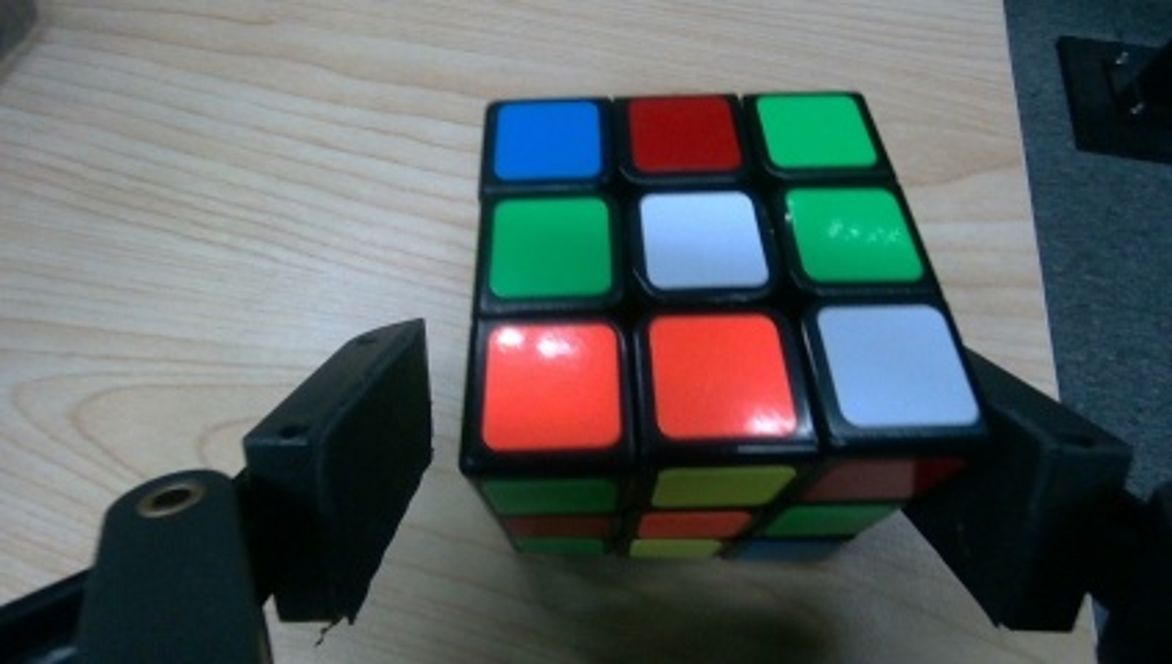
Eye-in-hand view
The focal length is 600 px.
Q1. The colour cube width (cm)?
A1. 4.9 cm

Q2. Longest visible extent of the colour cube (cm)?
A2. 7.2 cm

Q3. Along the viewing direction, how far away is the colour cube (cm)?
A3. 5.8 cm

